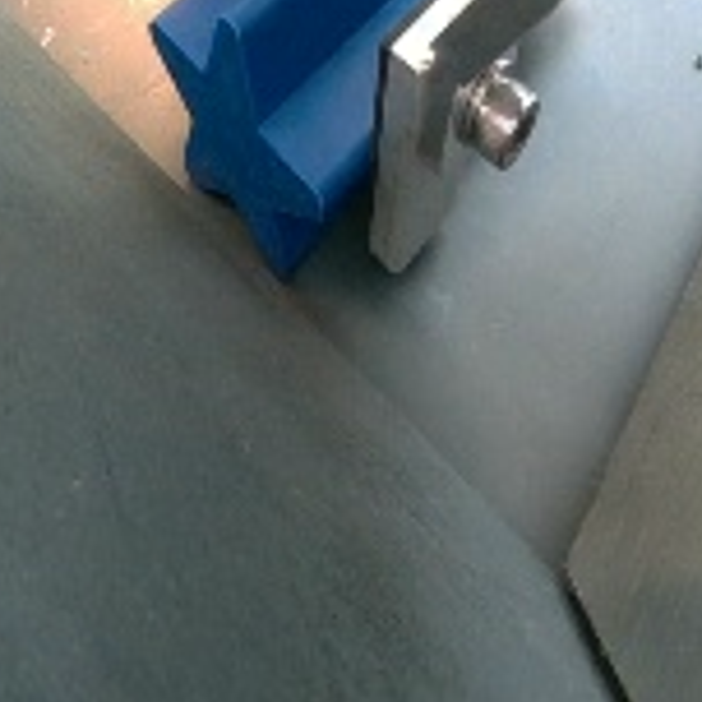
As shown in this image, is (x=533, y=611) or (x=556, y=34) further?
(x=556, y=34)

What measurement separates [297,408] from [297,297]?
41mm

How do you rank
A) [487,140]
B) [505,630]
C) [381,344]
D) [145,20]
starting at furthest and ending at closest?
[145,20] → [381,344] → [487,140] → [505,630]

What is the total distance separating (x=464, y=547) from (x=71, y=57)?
11.7 centimetres

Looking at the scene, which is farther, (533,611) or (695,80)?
(695,80)

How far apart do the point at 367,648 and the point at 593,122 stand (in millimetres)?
121

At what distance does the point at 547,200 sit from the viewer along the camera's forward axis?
15.5 centimetres

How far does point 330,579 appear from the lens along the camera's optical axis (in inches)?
3.11

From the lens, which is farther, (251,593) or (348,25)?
(348,25)

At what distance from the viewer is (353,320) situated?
139 mm

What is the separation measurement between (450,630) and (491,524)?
30 millimetres

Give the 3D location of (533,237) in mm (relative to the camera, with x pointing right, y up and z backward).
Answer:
(37, 18, -151)

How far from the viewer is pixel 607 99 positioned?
0.549 ft

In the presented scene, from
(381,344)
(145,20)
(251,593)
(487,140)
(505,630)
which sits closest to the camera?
(251,593)

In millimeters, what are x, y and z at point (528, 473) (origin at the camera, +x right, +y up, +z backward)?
(31, -16, -133)

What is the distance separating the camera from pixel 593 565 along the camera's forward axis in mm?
113

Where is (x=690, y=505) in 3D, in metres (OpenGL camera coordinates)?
(0.048, -0.016, -0.110)

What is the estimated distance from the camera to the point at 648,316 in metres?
0.15

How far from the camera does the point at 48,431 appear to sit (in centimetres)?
6.7

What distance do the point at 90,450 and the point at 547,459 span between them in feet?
0.29

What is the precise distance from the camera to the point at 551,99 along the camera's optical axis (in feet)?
0.54

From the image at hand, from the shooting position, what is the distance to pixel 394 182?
12.4 cm

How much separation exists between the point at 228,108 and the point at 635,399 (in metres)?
0.09
